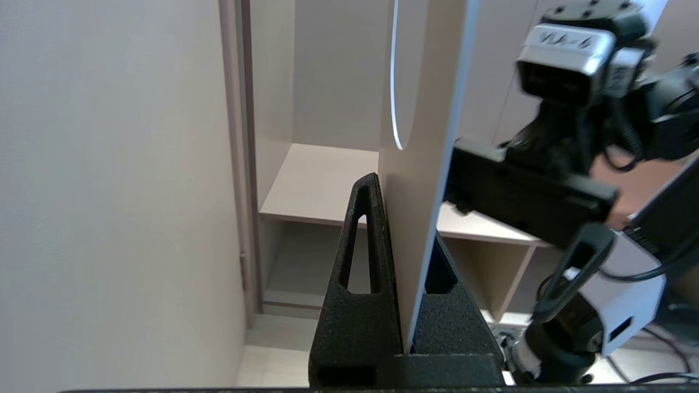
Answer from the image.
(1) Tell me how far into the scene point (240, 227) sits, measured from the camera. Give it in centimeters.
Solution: 83.1cm.
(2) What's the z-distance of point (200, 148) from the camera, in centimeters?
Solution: 58.9cm.
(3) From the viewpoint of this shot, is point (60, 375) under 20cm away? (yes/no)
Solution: No.
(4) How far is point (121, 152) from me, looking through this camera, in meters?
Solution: 0.393m.
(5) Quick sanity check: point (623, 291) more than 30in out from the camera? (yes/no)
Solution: No.
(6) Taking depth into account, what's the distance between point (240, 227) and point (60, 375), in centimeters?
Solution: 52.7cm.
